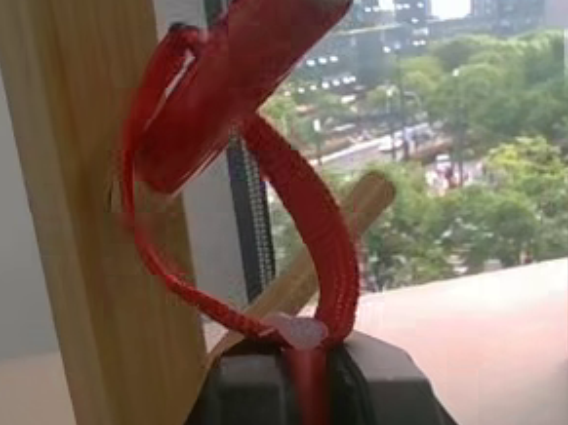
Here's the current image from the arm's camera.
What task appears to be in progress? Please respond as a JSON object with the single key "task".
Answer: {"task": "handling a red strap near a wooden peg"}
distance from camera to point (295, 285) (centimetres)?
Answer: 16.4 cm
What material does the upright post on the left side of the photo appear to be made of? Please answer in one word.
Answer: Wood
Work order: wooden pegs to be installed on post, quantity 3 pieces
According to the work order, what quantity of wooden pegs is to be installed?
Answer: 3 pieces
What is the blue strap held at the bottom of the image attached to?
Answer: The strap is red rather than blue, and it appears to be attached to a red object above it.
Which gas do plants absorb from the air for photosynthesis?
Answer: Carbon dioxide
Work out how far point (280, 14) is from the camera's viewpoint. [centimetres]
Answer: 8.5 cm
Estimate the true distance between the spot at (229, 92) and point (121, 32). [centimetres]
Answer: 3.7 cm
